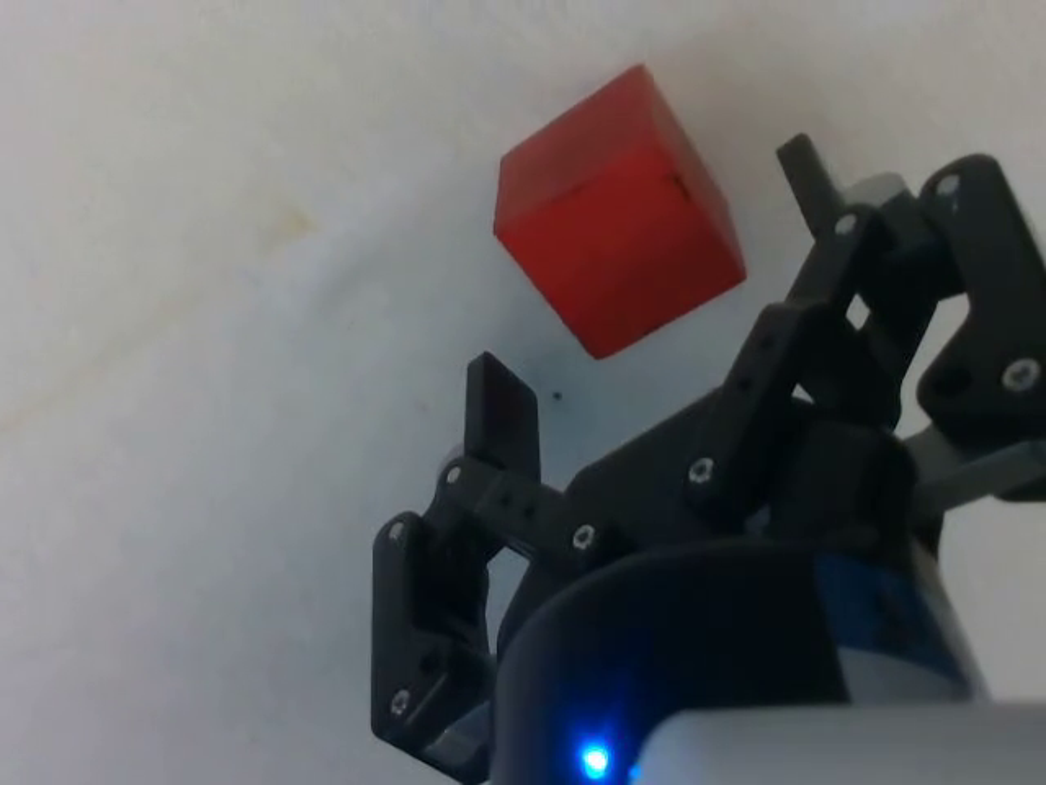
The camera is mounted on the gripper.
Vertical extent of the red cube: 53 millimeters
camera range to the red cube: 249 millimeters
